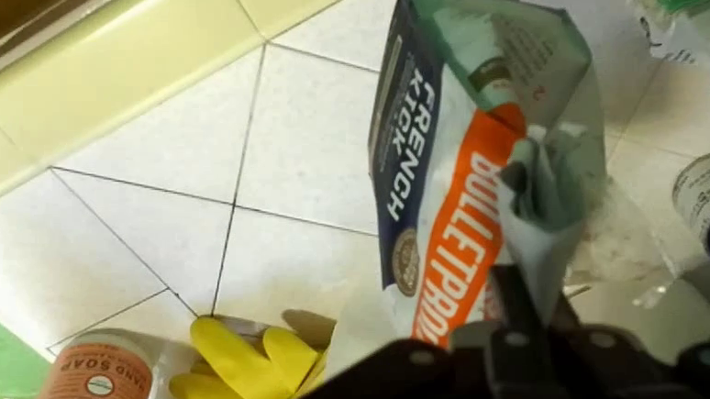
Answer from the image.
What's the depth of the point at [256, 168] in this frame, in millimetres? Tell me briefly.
Somewhere near 414 mm.
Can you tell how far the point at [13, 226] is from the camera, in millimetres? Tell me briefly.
About 433 mm from the camera.
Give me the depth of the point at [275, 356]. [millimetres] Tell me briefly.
It's about 449 mm away.
